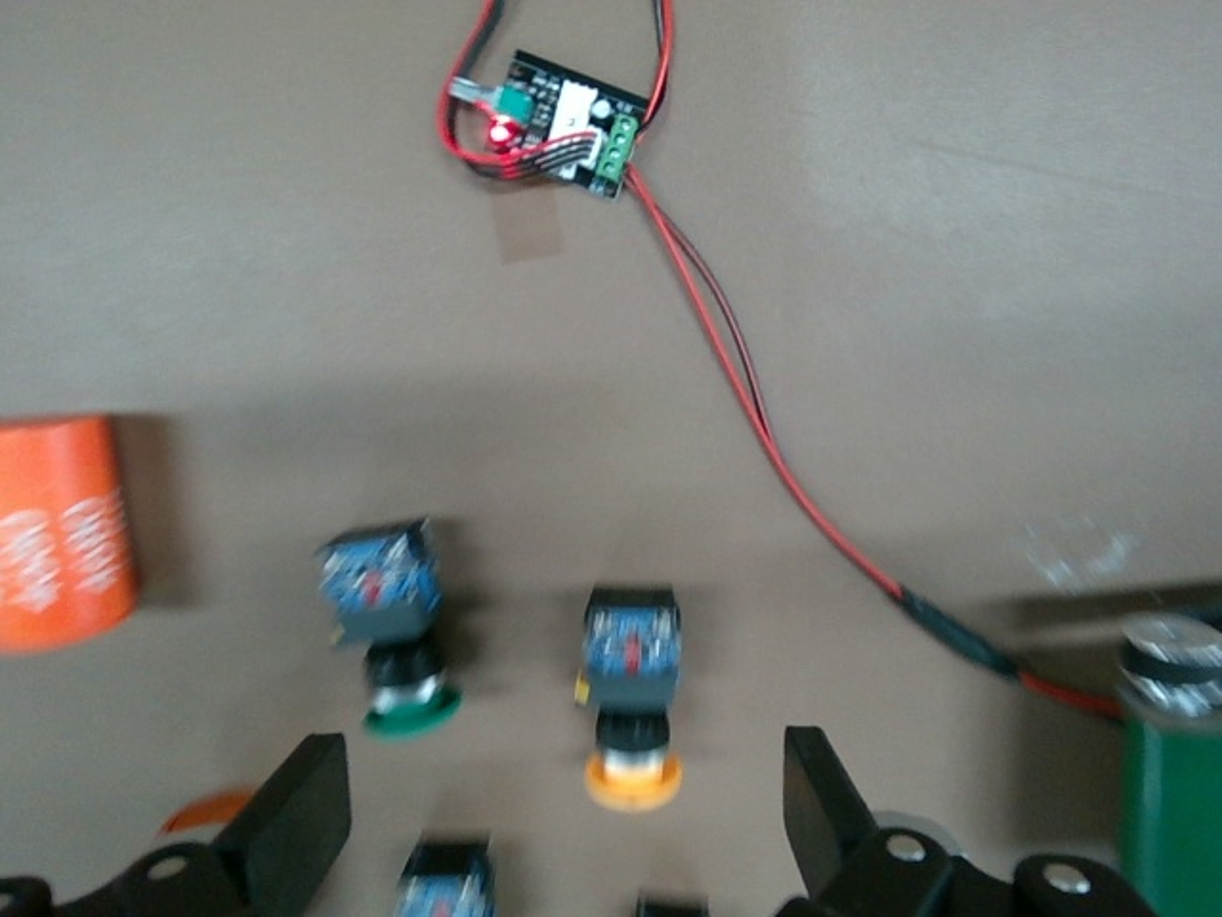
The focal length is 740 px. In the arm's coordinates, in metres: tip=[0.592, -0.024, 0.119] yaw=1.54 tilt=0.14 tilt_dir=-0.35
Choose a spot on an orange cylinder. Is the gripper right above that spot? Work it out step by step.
Orange cylinder: pixel (65, 553)
Spot straight below the gripper: (605, 549)
Error right in the image ≈ -0.193 m
Error up in the image ≈ 0.011 m
Image right, in the arm's axes = (cos(yaw), sin(yaw)) = (cos(1.54), sin(1.54)) = (0.031, 1.000)
Image up, in the arm's axes = (-sin(yaw), cos(yaw)) = (-1.000, 0.031)
Move = error right · image right + error up · image up = -0.193 · (0.031, 1.000) + 0.011 · (-1.000, 0.031) = (-0.017, -0.193) m
Target = tip + move = (0.592, -0.024) + (-0.017, -0.193) = (0.575, -0.217) m
Length of the move = √((-0.017)² + (-0.193)²) = 0.194 m
Lined up (within 0.02 m)? 0.194 ≥ 0.02, so no
